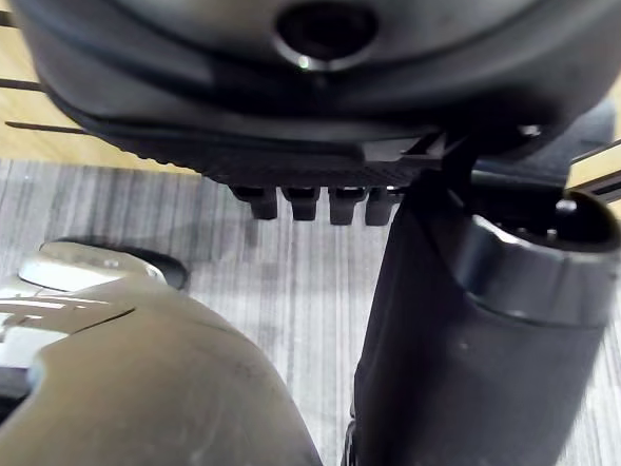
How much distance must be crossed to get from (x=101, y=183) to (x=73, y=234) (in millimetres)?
97

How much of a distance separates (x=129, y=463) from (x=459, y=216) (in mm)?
86

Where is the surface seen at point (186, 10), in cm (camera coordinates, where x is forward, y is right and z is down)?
(4.1, -1.6, -2.8)

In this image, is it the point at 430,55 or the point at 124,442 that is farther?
the point at 124,442

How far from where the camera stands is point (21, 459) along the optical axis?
0.204 feet

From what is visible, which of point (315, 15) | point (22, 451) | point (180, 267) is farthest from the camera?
point (180, 267)

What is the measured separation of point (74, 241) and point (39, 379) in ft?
1.883

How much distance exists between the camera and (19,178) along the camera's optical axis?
54.6 cm

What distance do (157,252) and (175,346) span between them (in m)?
0.511

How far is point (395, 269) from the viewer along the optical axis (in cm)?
6.3

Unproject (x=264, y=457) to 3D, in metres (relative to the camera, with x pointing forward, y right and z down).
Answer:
(0.086, -0.013, 0.062)

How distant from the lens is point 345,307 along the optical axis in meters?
0.604

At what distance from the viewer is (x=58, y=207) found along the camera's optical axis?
55.0 centimetres

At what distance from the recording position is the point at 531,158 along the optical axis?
5.1 cm

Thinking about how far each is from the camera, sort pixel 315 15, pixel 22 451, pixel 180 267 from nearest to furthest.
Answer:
1. pixel 315 15
2. pixel 22 451
3. pixel 180 267

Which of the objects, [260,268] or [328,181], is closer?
[328,181]

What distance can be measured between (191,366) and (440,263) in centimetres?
7.7

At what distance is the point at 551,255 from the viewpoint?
0.044 metres

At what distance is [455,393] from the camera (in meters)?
0.053

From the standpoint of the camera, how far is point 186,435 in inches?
3.07

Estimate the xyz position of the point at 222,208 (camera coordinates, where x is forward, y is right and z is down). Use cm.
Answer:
(59.0, -16.1, -4.5)

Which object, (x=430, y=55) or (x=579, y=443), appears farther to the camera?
(x=579, y=443)
